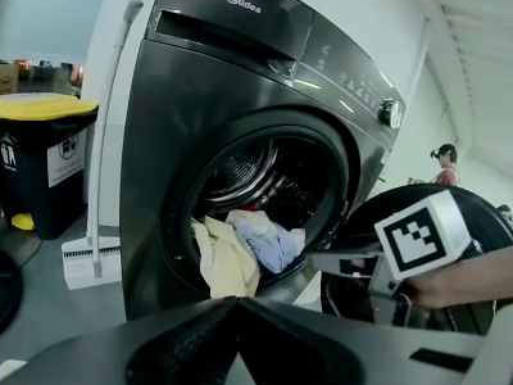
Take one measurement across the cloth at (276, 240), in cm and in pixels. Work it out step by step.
Actual span ~ 17.5 cm
Edges: (247, 211), (294, 258)
Apparent span = sqrt((294 - 247)**2 + (258 - 211)**2) = 66 px
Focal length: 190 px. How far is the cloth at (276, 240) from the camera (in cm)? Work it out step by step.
Depth = focal length * actual span / apparent span = 190 * 17.5 / 66 = 50.4 cm
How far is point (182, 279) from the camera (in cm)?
39.6
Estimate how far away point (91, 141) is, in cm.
75.9
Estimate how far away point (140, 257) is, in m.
0.34
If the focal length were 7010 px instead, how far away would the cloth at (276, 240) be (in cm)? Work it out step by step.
Depth = focal length * actual span / apparent span = 7010 * 17.5 / 66 = 1858.7 cm
